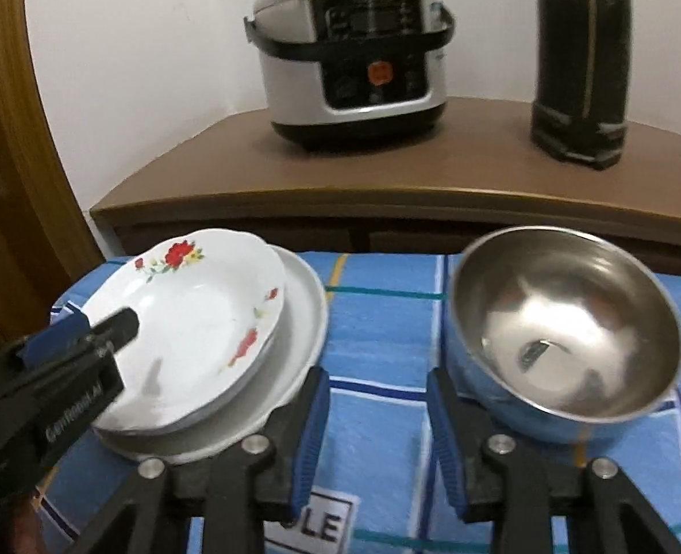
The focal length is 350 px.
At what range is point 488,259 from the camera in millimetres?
176

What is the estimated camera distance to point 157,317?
244mm

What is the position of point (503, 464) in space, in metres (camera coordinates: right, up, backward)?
(0.036, -0.042, -0.064)

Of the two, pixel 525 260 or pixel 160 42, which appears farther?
pixel 160 42

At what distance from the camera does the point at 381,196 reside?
275 millimetres

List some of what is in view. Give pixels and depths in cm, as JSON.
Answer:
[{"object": "wider plain plate", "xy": [303, 322], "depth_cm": 22.8}, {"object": "brown sideboard", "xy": [499, 183], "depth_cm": 25.6}, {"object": "black thermos", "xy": [580, 40], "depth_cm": 19.9}, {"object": "rice cooker", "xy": [348, 45], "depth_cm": 26.1}, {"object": "steel bowl", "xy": [562, 332], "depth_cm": 16.7}]

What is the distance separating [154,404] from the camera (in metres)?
0.18

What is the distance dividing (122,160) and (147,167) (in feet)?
0.15

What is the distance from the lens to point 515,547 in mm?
42

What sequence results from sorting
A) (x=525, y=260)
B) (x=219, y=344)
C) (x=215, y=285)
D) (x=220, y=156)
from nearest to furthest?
1. (x=525, y=260)
2. (x=219, y=344)
3. (x=215, y=285)
4. (x=220, y=156)

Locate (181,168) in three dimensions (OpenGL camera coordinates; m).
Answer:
(-0.211, 0.142, -0.414)

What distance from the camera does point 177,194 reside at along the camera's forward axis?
1.114 feet

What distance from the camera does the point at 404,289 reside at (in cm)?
24.0

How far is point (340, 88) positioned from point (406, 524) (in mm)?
329

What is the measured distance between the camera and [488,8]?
421 millimetres

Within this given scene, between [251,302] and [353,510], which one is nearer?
[353,510]

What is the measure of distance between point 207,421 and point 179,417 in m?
0.03

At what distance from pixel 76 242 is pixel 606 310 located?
537 mm
